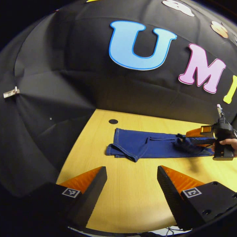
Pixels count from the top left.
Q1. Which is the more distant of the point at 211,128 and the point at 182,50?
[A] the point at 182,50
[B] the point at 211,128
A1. [A] the point at 182,50

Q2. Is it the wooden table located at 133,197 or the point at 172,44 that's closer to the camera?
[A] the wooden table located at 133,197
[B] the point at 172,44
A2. [A] the wooden table located at 133,197

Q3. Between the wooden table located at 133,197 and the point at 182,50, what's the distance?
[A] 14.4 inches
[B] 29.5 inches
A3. [B] 29.5 inches

